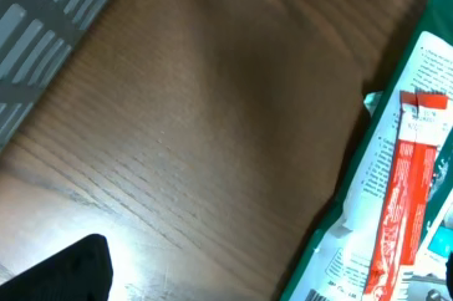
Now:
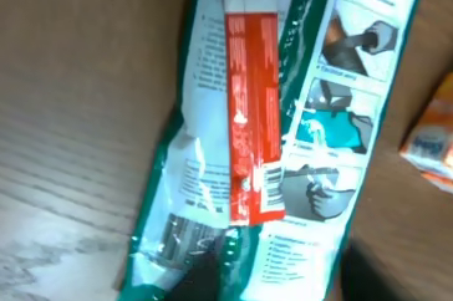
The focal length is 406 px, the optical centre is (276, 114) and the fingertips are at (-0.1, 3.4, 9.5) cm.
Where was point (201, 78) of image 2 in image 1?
[367, 184]
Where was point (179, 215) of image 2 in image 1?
[319, 293]
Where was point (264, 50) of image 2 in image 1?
[423, 173]
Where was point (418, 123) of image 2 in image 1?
out of view
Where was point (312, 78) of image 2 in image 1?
[452, 202]
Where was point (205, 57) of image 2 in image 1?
[374, 169]
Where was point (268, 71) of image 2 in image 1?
[422, 190]
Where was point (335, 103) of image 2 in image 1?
out of view
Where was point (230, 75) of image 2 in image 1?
[391, 187]
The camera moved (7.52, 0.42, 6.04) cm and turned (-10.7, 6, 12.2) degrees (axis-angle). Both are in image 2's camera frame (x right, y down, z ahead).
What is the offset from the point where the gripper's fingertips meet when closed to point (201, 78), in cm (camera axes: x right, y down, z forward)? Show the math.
Match in image 1: (367, 184)
Lens distortion: small
Without the rotation = (367, 184) rotated by (10.7, -6, -12.2) degrees = (327, 92)
Shift in x = 327 - 201 = 126 px
Pixels from centre = 327 - 276 = 51 px
Depth = (focal length × move right - pixels from centre × move ahead) / shift = (406 × 7.52 - 51 × 6.04) / 126 = (3053.12 - 308.04) / 126 = 2745.08 / 126 = 21.8 cm
Right of the camera = (x - centre x) × depth / focal length = (201 - 276) × 21.8 / 406 = -4.0 cm
Down from the camera = (y - centre y) × depth / focal length = (78 - 114) × 21.8 / 406 = -1.9 cm
Offset = (right, down, depth) - fingertips = (-4.0, -1.9, 21.8) - (-0.1, 3.4, 9.5) = (-3.9, -5.3, 12.3) cm
Would closing now pinch that exact spot? no
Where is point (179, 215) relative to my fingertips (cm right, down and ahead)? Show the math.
Match in image 1: (319, 293)
Lens distortion: small
Without the rotation = (319, 293) rotated by (10.7, -6, -12.2) degrees = (302, 200)
Shift in x = 302 - 179 = 123 px
Pixels from centre = 302 - 276 = 26 px
Depth = (focal length × move right - pixels from centre × move ahead) / shift = (406 × 7.52 - 26 × 6.04) / 123 = (3053.12 - 157.04) / 123 = 2896.08 / 123 = 23.5 cm
Right of the camera = (x - centre x) × depth / focal length = (179 - 276) × 23.5 / 406 = -5.6 cm
Down from the camera = (y - centre y) × depth / focal length = (215 - 114) × 23.5 / 406 = 5.8 cm
Offset = (right, down, depth) - fingertips = (-5.6, 5.8, 23.5) - (-0.1, 3.4, 9.5) = (-5.5, 2.4, 14.0) cm
Would closing now pinch that exact spot? no
